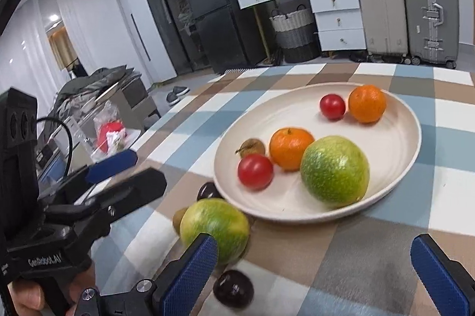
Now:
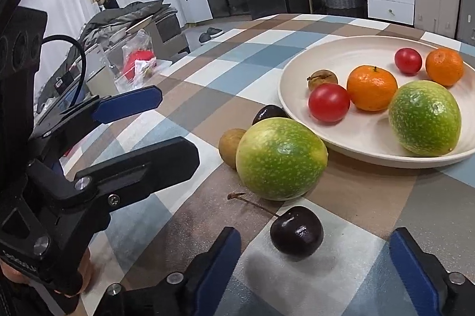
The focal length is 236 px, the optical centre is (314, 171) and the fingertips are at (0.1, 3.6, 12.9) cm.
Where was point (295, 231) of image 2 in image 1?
[230, 289]
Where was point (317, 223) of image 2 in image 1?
[247, 281]
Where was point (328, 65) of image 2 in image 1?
[261, 129]
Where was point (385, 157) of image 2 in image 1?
[299, 217]
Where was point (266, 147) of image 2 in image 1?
[195, 228]
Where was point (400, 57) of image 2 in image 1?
[323, 105]
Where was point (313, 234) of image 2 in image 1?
[245, 290]
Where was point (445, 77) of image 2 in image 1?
[367, 114]
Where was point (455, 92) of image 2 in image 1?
[380, 126]
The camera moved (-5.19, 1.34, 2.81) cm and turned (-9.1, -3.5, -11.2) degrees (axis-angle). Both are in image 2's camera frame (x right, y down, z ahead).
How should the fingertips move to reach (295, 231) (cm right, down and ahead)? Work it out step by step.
Same point in image 1: (230, 289)
Lens distortion: too large to triangulate
Estimated depth ≈ 12.4 cm
Right of the camera = (x - centre x) × depth / focal length = (295 - 314) × 12.4 / 236 = -1.0 cm
Down from the camera = (y - centre y) × depth / focal length = (231 - 171) × 12.4 / 236 = 3.2 cm
Offset = (right, down, depth) - fingertips = (-1.0, 3.2, 12.4) - (0.1, 3.6, 12.9) = (-1.1, -0.4, -0.5) cm
Would the fingertips close on that exact spot? yes
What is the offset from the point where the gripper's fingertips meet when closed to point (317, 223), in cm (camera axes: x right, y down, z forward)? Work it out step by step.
Same point in image 1: (247, 281)
Lens distortion: too large to triangulate
Estimated depth ≈ 12.8 cm
Right of the camera = (x - centre x) × depth / focal length = (317 - 314) × 12.8 / 236 = 0.2 cm
Down from the camera = (y - centre y) × depth / focal length = (223 - 171) × 12.8 / 236 = 2.8 cm
Offset = (right, down, depth) - fingertips = (0.2, 2.8, 12.8) - (0.1, 3.6, 12.9) = (0.1, -0.8, -0.1) cm
Would the fingertips close on that exact spot? yes
